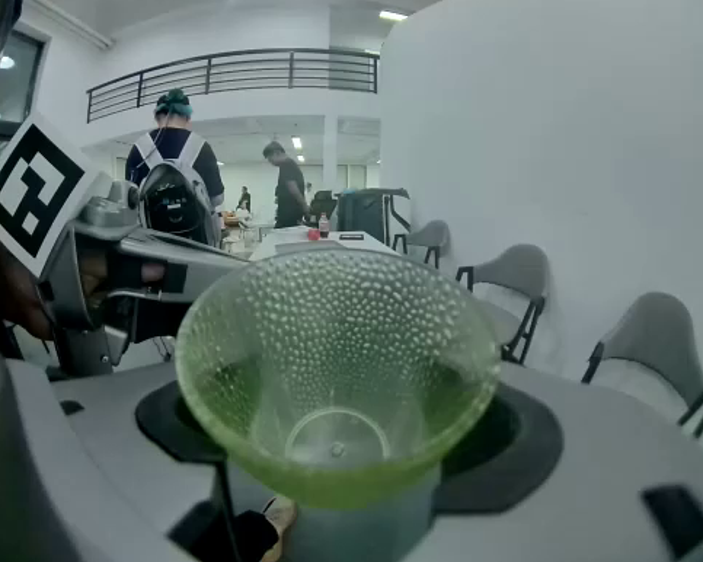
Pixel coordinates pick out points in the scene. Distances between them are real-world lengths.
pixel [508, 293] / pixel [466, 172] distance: 0.95 m
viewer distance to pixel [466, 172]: 1.49 m
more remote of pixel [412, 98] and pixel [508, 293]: Pixel [412, 98]
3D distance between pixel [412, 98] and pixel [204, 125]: 3.72 m
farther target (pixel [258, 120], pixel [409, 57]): Pixel [258, 120]
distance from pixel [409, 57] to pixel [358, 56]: 1.58 m
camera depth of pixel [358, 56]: 2.67 m
